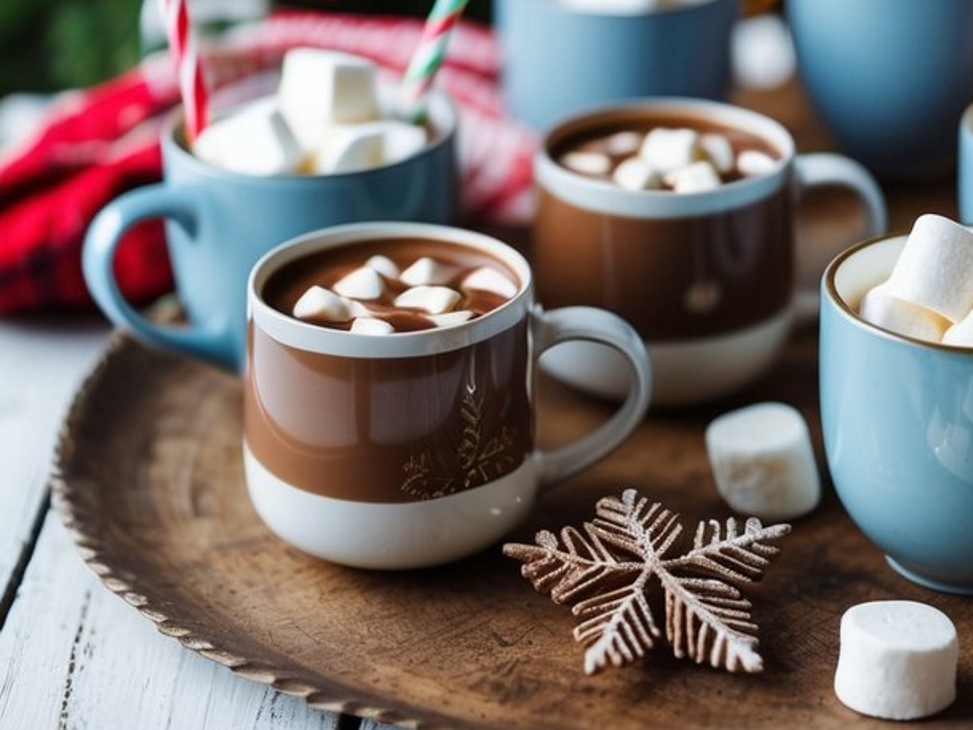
Is the striped paper straw located at (x=451, y=3) further back in the scene than point (x=676, y=595)?

Yep

How far is the glittered snowflake ornament located at (x=633, y=571) from where the picture was taken in mm? A rough figure will do.

881

So how far away from us is the brown ceramic mug located at (x=408, y=409) in this picture in mm? A rough figure will do.

871

